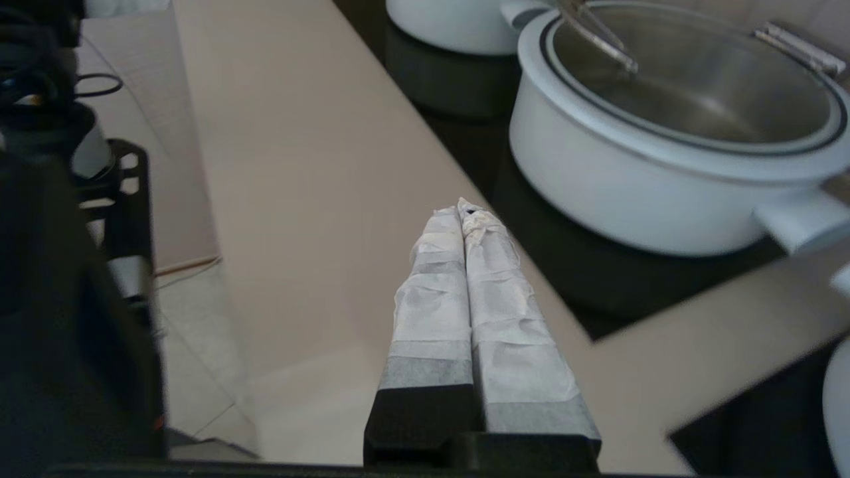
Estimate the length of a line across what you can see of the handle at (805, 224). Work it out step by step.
Actual size ~ 4.9 cm
Edges: (796, 194), (814, 250)
Apparent size = sqrt((814 - 796)**2 + (250 - 194)**2) = 59 px
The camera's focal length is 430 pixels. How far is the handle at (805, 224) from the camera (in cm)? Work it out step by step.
Distance from the camera = focal length * actual size / apparent size = 430 * 4.9 / 59 = 35.7 cm
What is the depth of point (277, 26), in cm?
71.5
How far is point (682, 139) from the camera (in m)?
0.354
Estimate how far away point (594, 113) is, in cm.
37.1
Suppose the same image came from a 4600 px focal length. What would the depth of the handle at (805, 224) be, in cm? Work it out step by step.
Distance from the camera = focal length * actual size / apparent size = 4600 * 4.9 / 59 = 382.0 cm
